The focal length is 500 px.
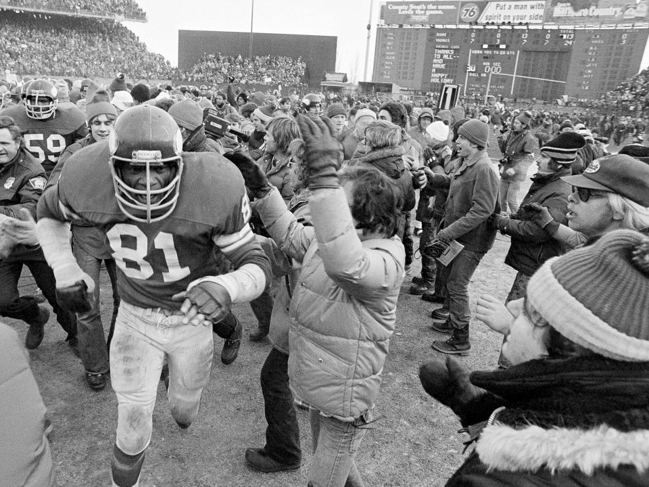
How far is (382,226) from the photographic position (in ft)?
6.76

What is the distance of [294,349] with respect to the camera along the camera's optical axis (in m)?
2.20

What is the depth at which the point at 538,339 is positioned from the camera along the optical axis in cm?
119

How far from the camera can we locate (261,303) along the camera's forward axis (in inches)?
169

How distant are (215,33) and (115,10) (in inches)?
304

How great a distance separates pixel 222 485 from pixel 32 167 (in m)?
2.73

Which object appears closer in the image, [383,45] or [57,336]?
[57,336]

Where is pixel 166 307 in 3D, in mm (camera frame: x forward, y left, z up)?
(2405, 776, -314)

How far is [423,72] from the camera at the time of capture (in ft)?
145

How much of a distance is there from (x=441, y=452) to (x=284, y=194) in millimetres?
2329

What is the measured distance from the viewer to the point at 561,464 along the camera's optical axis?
100cm

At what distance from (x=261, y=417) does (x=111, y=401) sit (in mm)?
1036

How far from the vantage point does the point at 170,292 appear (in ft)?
7.81

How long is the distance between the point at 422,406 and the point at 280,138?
2.43 meters

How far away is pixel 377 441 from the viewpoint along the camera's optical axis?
3200mm

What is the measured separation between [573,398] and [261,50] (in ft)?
140

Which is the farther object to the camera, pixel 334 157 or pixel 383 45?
pixel 383 45

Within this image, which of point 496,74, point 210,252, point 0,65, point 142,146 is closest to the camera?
point 142,146

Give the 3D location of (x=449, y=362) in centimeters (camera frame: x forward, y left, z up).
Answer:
(173, -42, -41)

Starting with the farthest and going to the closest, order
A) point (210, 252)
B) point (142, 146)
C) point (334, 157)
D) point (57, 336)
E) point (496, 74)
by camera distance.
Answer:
point (496, 74), point (57, 336), point (210, 252), point (142, 146), point (334, 157)

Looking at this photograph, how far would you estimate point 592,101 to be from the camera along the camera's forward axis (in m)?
31.8

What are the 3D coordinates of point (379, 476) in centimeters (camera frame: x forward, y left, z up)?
(289, -31, -134)

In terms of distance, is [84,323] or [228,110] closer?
[84,323]
